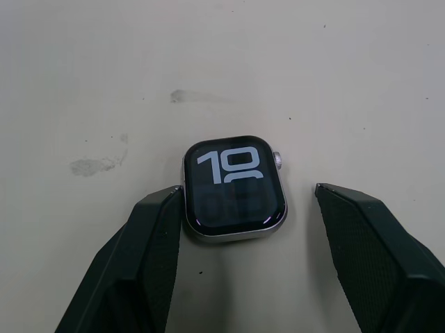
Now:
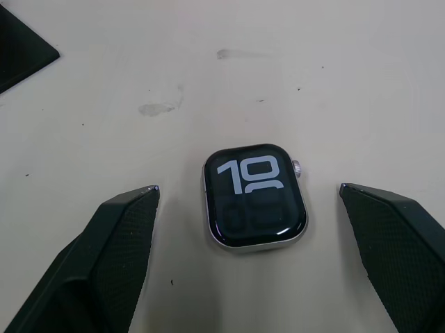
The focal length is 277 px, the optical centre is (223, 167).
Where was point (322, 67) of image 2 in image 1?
[290, 119]
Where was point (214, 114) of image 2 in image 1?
[161, 177]
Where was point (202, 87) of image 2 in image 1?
[149, 139]
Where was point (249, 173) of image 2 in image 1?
moved
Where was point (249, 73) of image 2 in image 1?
[206, 124]
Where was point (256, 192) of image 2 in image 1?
moved
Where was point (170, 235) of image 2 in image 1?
out of view
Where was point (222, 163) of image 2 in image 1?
moved
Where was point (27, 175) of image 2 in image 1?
out of view
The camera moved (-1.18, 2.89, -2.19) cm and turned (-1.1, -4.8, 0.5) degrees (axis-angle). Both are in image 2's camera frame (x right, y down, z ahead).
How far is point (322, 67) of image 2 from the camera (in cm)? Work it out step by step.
Match in image 1: (290, 119)
Lens distortion: small
Corrected for the turn = (290, 119) rotated by (1.1, 4.8, -0.5) degrees = (315, 112)
Parallax in y = 112 - 67 = 45 px
Pixels from centre = 112 - 167 = -55 px
Depth = (focal length * move down - pixels from centre * move ahead) / parallax = (277 * 2.89 - (-55) * (-2.19)) / 45 = (800.53 - 120.45) / 45 = 680.08 / 45 = 15.1 cm
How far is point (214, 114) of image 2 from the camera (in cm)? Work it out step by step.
Match in image 1: (161, 177)
Lens distortion: small
Corrected for the turn = (161, 177) rotated by (1.1, 4.8, -0.5) degrees = (185, 172)
Parallax in y = 172 - 114 = 58 px
Pixels from centre = 172 - 167 = 5 px
Depth = (focal length * move down - pixels from centre * move ahead) / parallax = (277 * 2.89 - 5 * (-2.19)) / 58 = (800.53 - (-10.95)) / 58 = 811.48 / 58 = 14.0 cm
